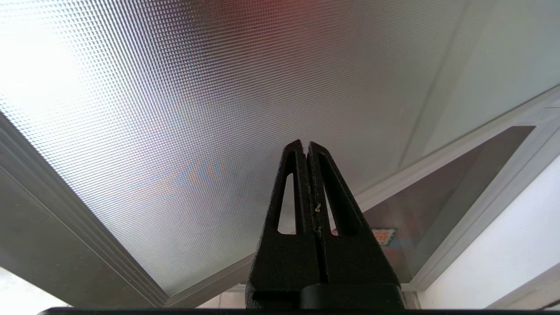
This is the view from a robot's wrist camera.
* **pixel 502,285 z distance from camera:** 62.0 centimeters
* **pixel 481,171 depth:** 51.1 centimeters
* **excess range of pixel 418,276 relative to pixel 544,112:** 45.9 centimeters
* **pixel 420,267 depth:** 82.8 centimeters
* **pixel 544,112 to pixel 463,205 straight line:** 24.2 centimeters
* **depth at pixel 463,205:** 59.1 centimeters
* **3D distance between pixel 502,285 and pixel 516,175:** 27.7 centimeters
